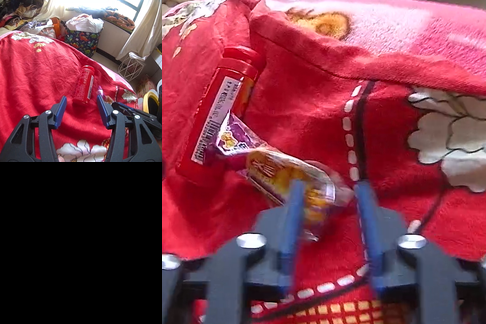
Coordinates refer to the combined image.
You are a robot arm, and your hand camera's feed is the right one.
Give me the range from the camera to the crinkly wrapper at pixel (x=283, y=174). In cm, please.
I'd say 13.4 cm.
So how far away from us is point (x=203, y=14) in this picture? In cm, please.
Around 31.2 cm.
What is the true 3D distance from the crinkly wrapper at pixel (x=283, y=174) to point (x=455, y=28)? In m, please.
I get 0.129 m.
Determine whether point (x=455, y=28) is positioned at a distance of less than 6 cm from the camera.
No
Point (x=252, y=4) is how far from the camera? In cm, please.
About 21.8 cm from the camera.
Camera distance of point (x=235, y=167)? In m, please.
It's about 0.160 m away.
